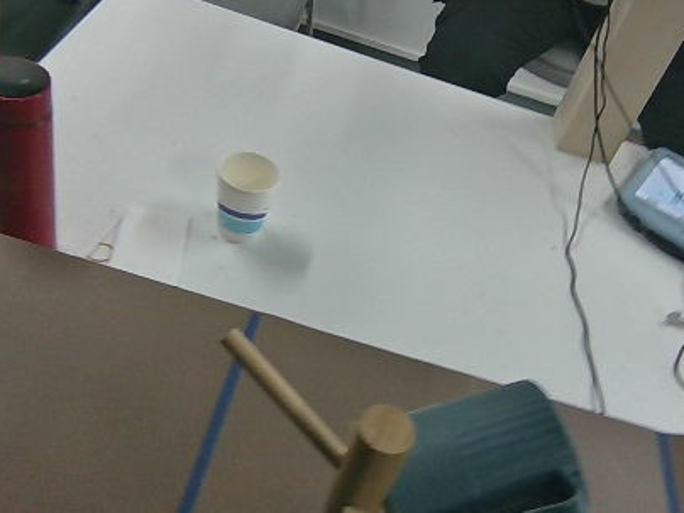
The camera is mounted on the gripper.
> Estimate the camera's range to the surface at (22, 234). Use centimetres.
~78.9 centimetres
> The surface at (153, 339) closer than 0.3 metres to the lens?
no
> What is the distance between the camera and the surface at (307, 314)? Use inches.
~35.1 inches
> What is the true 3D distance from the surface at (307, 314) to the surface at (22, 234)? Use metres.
~0.303 metres
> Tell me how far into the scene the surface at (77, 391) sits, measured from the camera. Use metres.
~0.638 metres
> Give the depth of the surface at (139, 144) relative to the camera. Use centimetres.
~102.4 centimetres
